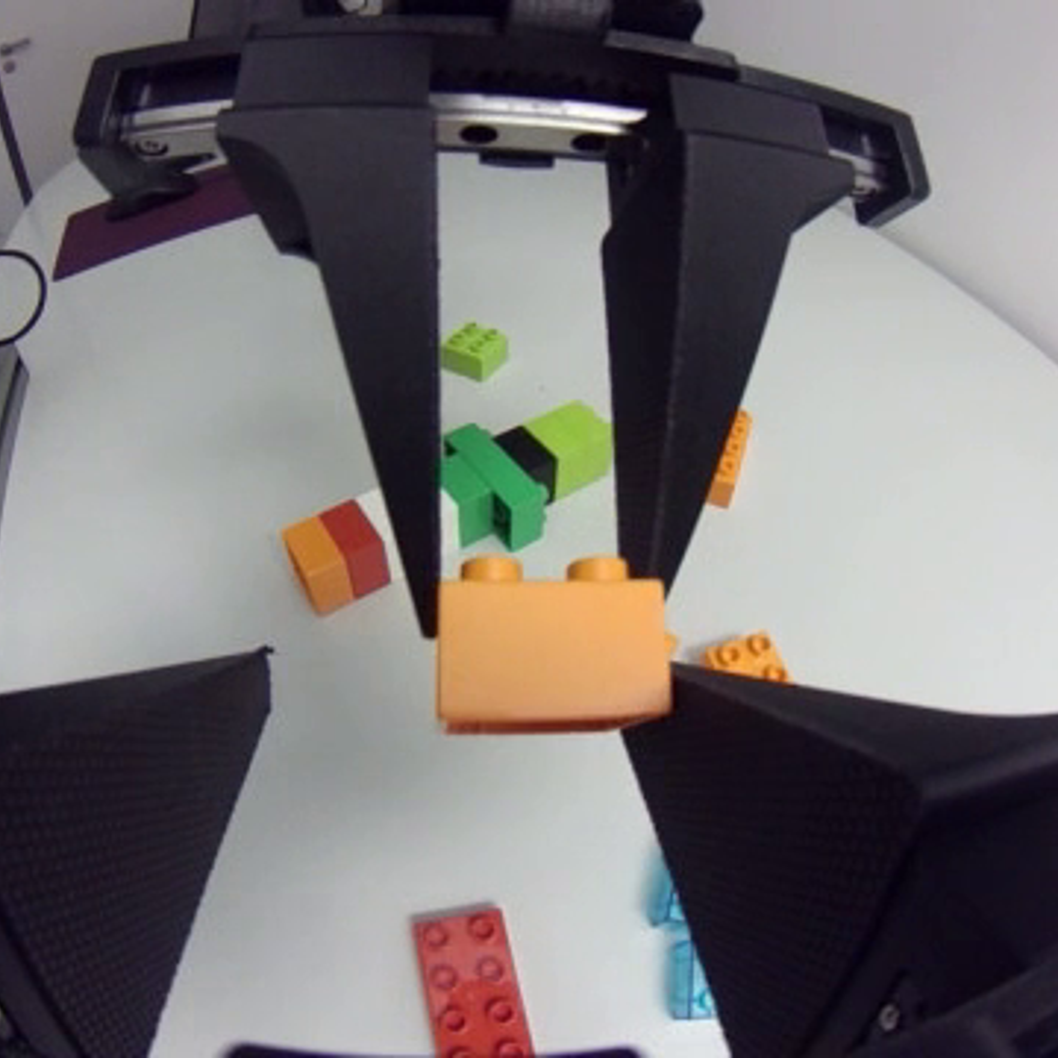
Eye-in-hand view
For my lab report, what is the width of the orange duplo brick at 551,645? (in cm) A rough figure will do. Somewhere near 2 cm.
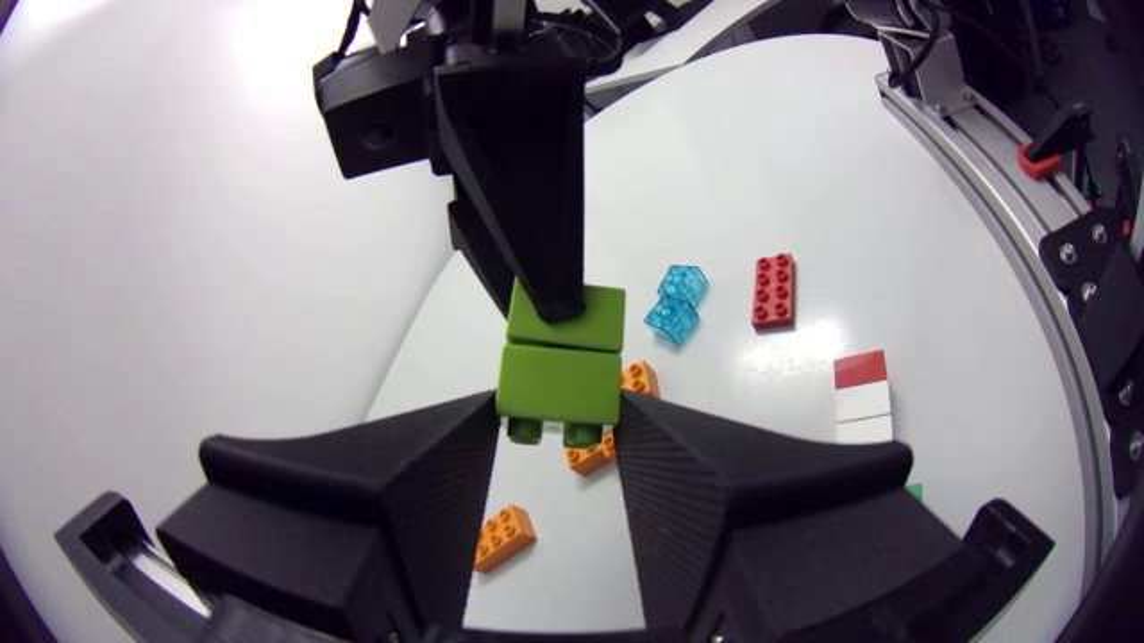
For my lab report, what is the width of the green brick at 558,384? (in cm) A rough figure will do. Somewhere near 2 cm.
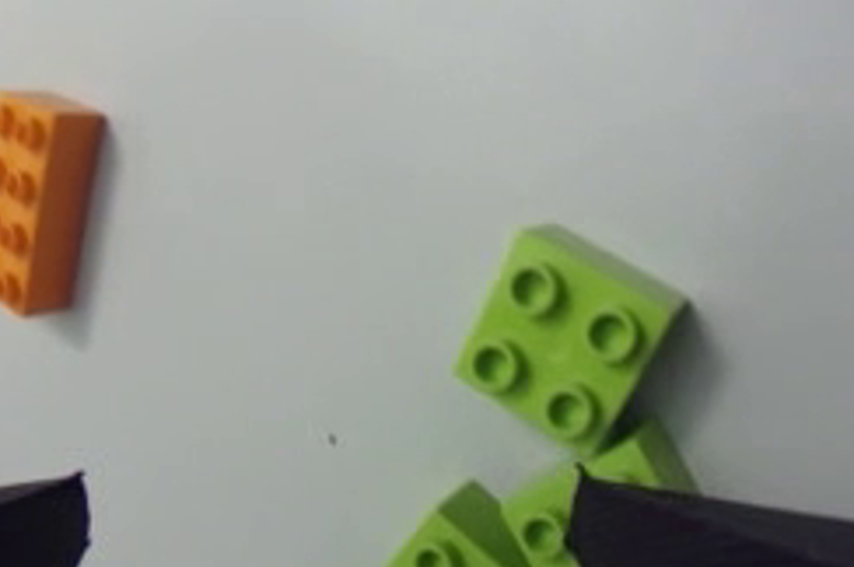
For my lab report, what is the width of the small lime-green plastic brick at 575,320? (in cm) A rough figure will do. Somewhere near 3 cm.
